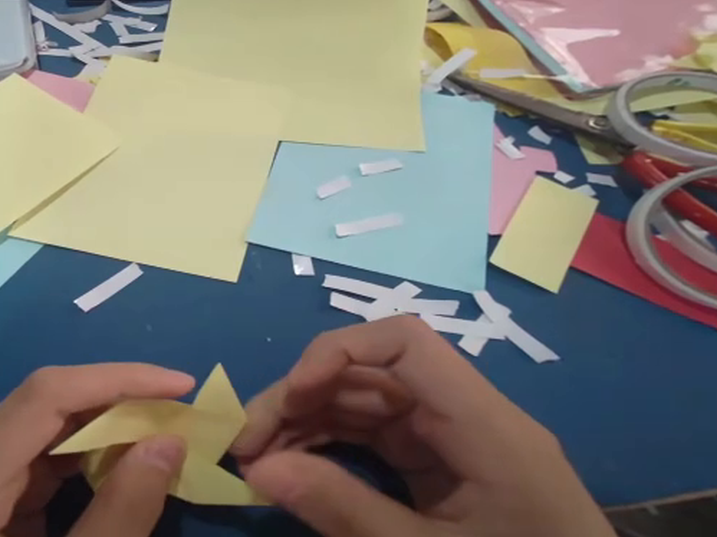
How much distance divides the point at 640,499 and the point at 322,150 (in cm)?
21.2

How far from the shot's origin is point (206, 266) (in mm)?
192

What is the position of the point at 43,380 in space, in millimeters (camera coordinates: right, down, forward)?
(-74, 38, 97)

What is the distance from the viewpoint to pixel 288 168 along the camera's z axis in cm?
22.7

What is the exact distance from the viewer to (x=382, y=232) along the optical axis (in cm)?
22.8

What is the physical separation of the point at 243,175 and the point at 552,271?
0.148 m

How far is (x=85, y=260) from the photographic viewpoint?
0.173 meters

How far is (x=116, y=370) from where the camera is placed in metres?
0.109

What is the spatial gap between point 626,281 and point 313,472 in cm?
19.4

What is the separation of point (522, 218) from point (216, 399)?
0.187 meters

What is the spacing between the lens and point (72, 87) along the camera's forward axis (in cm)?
19.4

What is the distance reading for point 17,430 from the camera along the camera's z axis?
92 mm

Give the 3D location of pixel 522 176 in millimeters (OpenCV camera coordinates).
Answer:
(77, -64, 269)

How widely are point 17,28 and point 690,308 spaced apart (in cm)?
37.0

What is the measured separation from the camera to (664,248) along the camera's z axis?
279 millimetres

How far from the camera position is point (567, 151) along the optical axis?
11.33 inches

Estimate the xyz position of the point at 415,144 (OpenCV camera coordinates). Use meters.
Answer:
(0.029, -0.087, 0.258)
